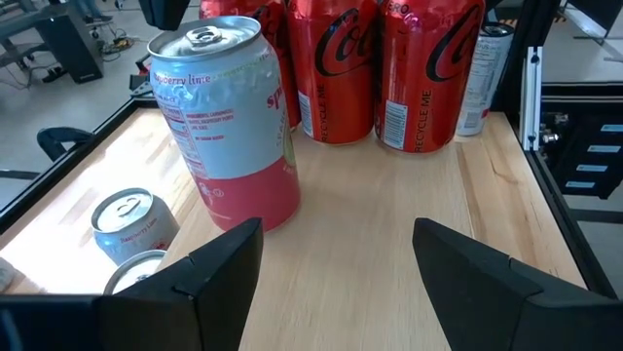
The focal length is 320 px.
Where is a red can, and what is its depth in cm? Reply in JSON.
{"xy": [429, 28], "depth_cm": 18.6}
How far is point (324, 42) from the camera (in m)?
0.212
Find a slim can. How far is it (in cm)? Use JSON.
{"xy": [488, 62], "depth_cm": 42.0}
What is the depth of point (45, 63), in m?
3.327
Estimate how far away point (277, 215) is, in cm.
20.4
